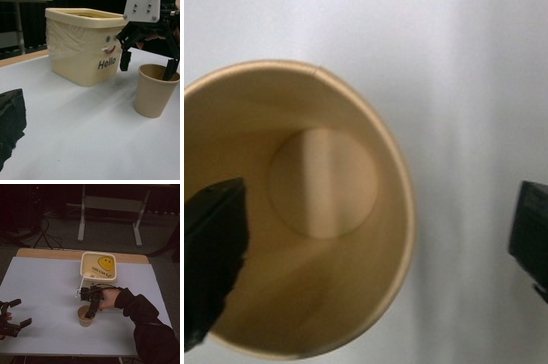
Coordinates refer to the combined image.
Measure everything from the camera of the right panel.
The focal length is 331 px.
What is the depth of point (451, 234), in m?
0.16
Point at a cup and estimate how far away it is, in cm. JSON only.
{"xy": [275, 205], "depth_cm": 16.1}
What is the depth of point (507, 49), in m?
0.15
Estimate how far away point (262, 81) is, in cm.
8.5
